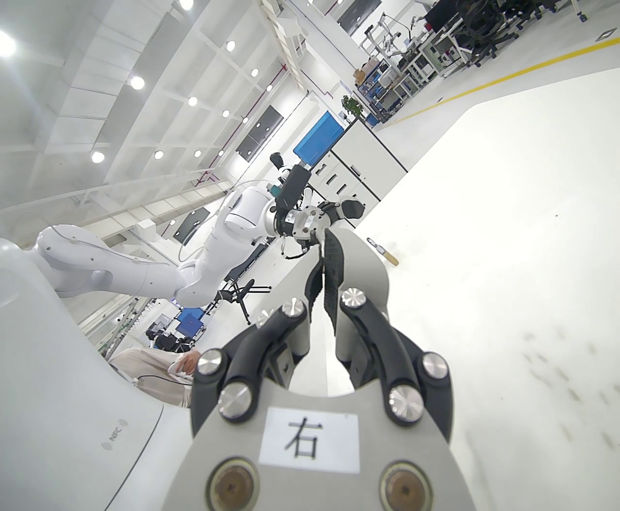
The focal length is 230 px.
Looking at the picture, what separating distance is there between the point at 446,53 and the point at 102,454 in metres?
5.88

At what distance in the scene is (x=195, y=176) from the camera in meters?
5.87

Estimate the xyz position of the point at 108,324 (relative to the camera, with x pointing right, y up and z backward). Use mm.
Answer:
(-4291, -1634, -4394)

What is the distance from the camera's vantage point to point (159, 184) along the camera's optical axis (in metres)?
5.05

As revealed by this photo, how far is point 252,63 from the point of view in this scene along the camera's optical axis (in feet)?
16.03

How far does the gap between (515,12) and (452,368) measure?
521.0cm

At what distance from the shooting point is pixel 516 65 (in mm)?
2349

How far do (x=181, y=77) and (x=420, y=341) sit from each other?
5.01 meters

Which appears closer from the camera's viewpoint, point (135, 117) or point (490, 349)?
point (490, 349)

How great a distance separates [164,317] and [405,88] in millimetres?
7287

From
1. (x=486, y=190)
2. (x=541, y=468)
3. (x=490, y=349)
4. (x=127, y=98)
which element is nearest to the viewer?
(x=541, y=468)

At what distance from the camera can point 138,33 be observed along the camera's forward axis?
2489mm

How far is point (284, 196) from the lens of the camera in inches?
13.91

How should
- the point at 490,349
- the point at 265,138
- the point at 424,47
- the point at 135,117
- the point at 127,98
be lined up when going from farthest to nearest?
the point at 265,138
the point at 424,47
the point at 135,117
the point at 127,98
the point at 490,349

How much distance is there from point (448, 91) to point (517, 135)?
463.2 cm

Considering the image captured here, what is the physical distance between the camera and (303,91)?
5.79 m

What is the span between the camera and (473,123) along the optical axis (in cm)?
49.4

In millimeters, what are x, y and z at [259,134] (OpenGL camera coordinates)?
(-1455, 2886, -5918)

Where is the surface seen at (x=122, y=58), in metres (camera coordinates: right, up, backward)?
(-2.435, 2.338, -2.554)

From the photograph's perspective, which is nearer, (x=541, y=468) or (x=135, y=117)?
(x=541, y=468)

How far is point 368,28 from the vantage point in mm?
5058

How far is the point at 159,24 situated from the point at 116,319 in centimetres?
525.3

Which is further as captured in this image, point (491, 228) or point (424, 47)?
point (424, 47)
